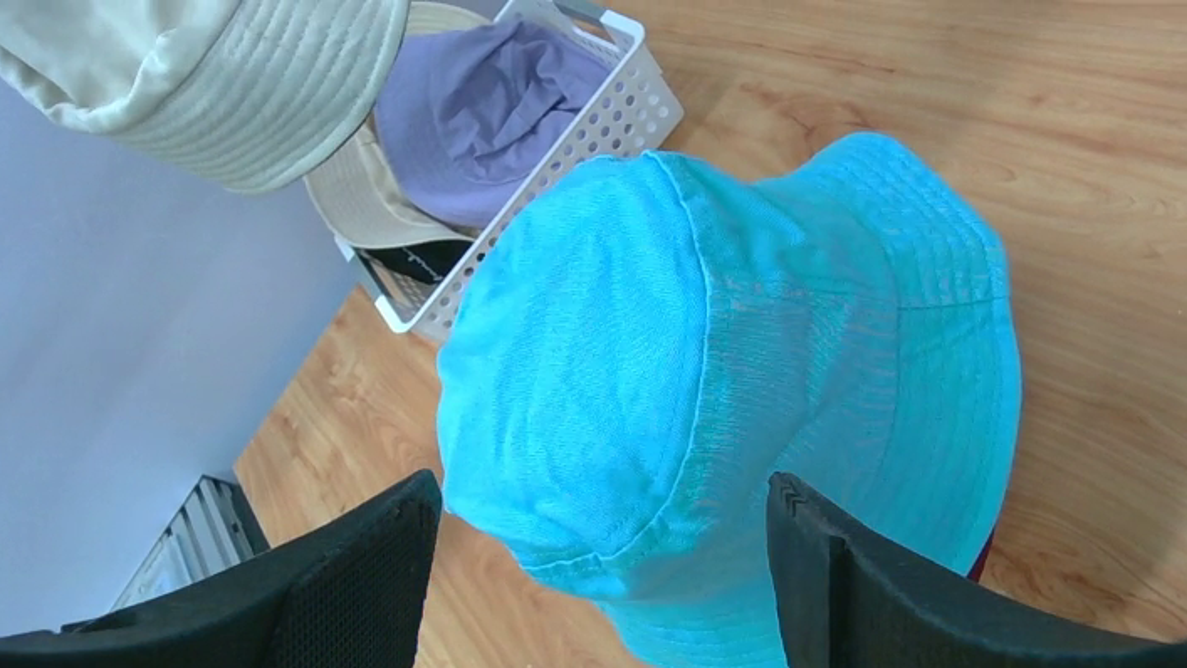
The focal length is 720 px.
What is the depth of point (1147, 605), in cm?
30.7
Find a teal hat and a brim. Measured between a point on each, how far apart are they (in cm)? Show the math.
Teal hat: pixel (721, 331), depth ~ 20.1 cm
Brim: pixel (365, 208), depth ~ 65.5 cm
Difference in the image plane ~ 30.9 cm
Depth difference = 65.5 - 20.1 = 45.4 cm
Straight-line distance = sqrt(difference in the image plane**2 + depth difference**2) = sqrt(30.9**2 + 45.4**2) = 54.9 cm
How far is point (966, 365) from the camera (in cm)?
25.0
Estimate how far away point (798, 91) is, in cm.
53.0
